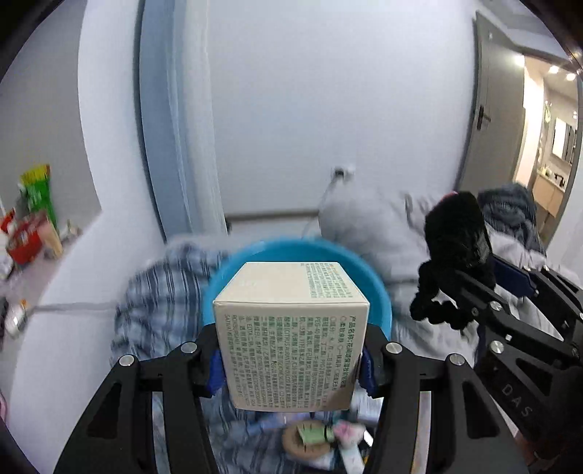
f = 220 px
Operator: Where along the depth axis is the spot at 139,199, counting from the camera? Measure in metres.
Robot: 0.670 metres
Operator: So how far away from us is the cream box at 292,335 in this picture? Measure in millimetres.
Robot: 76 millimetres
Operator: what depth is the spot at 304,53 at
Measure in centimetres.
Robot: 94.8 centimetres
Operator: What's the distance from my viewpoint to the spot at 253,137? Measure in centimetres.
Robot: 124.9 centimetres
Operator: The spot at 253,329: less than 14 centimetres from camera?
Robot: yes
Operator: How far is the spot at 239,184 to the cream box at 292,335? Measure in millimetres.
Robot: 1465 millimetres
